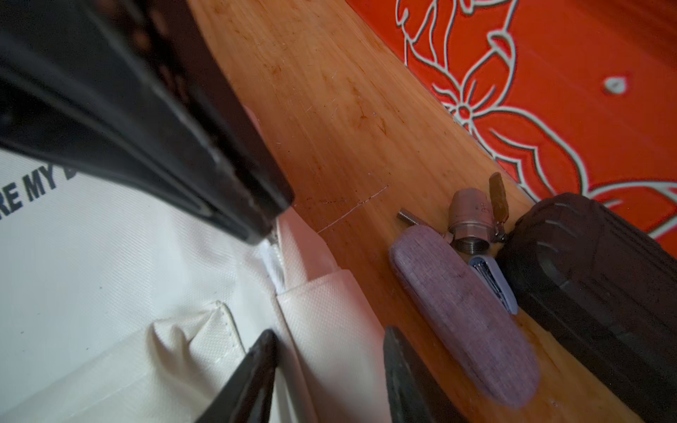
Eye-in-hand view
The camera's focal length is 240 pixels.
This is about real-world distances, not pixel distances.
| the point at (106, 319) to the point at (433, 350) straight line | 25.2 centimeters. |
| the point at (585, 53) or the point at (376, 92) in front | The point at (585, 53). |
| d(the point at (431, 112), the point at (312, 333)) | 40.5 centimeters. |
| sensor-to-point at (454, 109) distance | 43.4 centimeters. |
